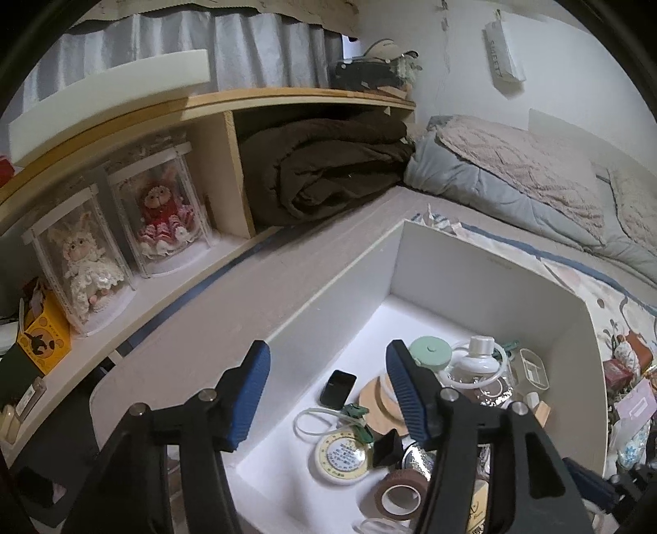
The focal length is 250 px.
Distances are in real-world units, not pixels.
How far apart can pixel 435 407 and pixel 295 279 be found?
1.130 feet

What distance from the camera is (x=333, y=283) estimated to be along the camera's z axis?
7.51 inches

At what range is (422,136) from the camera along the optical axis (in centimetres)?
67.8

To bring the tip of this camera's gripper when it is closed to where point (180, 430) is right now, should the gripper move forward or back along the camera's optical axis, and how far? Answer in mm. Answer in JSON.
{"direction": "back", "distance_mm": 72}

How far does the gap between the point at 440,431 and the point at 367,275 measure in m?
0.192

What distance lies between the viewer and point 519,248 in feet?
1.385

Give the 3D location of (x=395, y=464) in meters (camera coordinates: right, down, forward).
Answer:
(0.059, 0.154, 0.167)

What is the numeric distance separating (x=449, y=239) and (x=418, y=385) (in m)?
0.226

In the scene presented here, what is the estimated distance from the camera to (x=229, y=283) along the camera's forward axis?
405mm

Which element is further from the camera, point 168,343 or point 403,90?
point 403,90

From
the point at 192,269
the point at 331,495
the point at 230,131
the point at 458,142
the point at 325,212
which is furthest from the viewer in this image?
the point at 458,142

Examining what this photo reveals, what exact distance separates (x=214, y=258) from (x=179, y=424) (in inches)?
15.71

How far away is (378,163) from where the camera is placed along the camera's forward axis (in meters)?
0.588

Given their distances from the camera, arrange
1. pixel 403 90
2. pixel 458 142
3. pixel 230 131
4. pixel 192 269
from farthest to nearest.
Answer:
1. pixel 403 90
2. pixel 458 142
3. pixel 192 269
4. pixel 230 131

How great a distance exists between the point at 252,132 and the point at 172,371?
46.5cm

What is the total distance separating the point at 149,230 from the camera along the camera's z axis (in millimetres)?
383

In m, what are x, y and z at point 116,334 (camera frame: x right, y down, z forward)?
(-0.320, 0.080, 0.281)

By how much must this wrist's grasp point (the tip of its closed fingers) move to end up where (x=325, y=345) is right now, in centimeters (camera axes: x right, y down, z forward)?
(0.0, 2.3, 9.5)

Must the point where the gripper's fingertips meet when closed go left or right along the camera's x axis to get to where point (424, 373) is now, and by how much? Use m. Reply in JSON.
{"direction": "right", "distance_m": 0.039}

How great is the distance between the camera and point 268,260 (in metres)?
0.452

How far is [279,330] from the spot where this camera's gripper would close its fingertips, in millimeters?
35

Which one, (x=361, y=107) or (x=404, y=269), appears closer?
(x=404, y=269)

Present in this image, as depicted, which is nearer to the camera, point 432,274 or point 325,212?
point 432,274

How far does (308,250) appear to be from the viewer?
0.472 metres

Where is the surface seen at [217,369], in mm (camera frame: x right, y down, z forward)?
(-130, 104, 271)

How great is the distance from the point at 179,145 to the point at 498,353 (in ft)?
1.788

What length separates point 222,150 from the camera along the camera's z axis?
0.367 m
